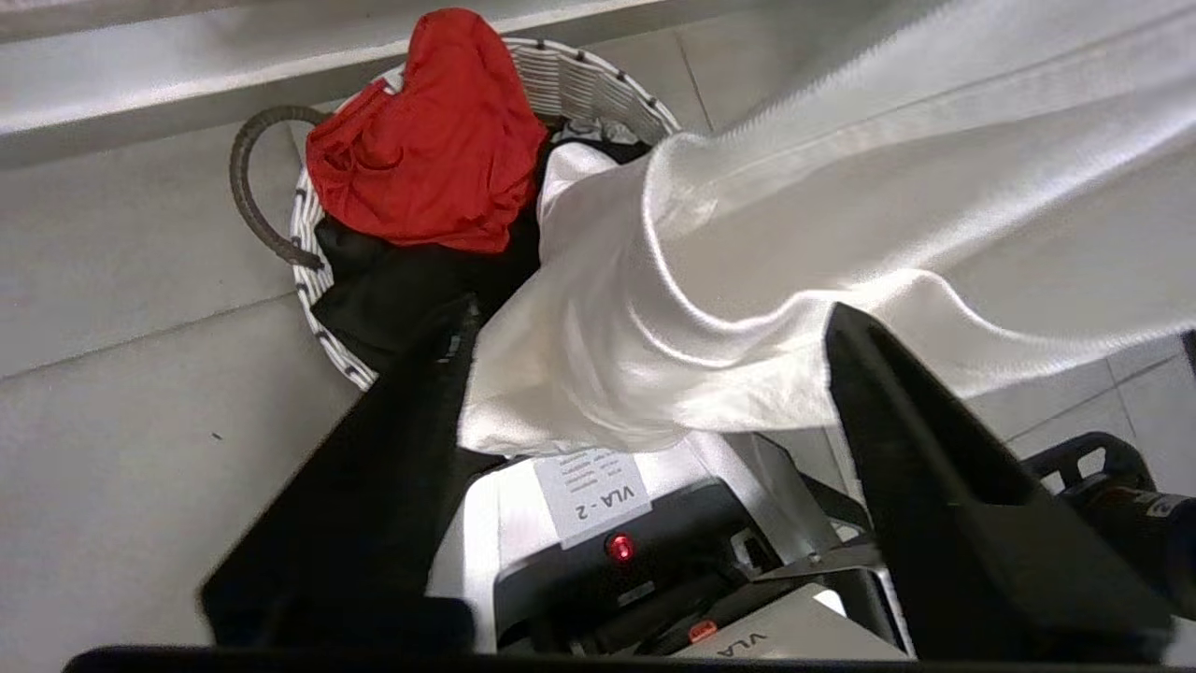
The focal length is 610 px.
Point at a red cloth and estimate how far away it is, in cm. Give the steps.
Pixel: (421, 155)
Opposite edges: (366, 233), (518, 76)
Apparent size = sqrt((518 - 366)**2 + (233 - 76)**2) = 219 px
Real size ~ 18.7 cm
Depth = focal length * real size / apparent size = 610 * 18.7 / 219 = 52.1 cm
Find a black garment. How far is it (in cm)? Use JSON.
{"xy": [396, 281], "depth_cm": 51.8}
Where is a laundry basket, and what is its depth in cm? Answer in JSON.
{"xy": [575, 87], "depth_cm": 60.2}
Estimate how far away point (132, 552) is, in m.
0.739
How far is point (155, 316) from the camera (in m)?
0.770
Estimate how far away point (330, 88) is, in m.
0.816
